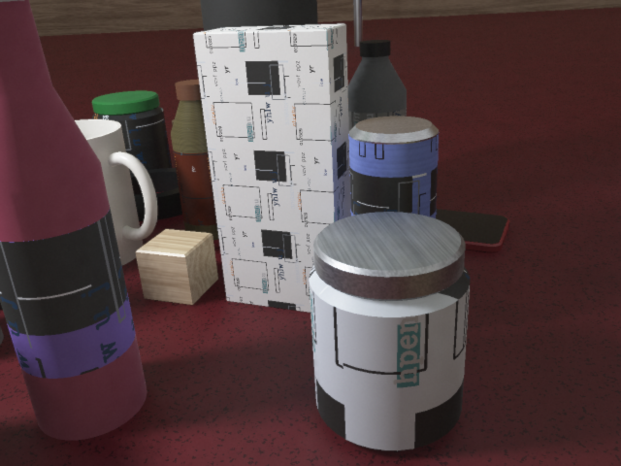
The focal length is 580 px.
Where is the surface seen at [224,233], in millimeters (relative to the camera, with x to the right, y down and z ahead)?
(-60, 0, 408)

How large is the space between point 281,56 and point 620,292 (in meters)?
0.288

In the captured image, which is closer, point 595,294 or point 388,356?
point 388,356

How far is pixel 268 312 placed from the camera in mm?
416

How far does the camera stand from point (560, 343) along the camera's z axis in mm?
363

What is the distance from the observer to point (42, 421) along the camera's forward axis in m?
0.309

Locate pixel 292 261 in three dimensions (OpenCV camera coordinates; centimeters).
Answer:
(-1.2, 2.0, 39.9)

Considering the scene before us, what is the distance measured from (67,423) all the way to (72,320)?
62 millimetres

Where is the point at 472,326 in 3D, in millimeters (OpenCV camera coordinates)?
(107, 62, 385)

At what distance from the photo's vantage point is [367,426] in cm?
27.8

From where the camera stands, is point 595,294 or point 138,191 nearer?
point 595,294

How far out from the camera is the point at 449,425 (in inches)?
11.36

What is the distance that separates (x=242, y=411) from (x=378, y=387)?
0.301 feet

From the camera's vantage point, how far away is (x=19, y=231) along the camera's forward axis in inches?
10.20

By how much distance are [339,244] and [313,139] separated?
0.344 ft

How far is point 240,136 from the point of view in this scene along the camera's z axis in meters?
0.374

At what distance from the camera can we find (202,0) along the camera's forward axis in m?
0.426

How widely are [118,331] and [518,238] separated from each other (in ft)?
1.149

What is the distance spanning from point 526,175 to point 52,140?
1.764 feet

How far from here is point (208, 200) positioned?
1.712ft

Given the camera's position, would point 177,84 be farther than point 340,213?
Yes

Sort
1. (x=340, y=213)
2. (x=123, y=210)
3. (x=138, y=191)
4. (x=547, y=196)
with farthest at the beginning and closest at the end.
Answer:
(x=138, y=191) → (x=547, y=196) → (x=123, y=210) → (x=340, y=213)

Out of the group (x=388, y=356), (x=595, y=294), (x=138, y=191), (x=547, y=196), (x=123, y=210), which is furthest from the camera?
(x=138, y=191)
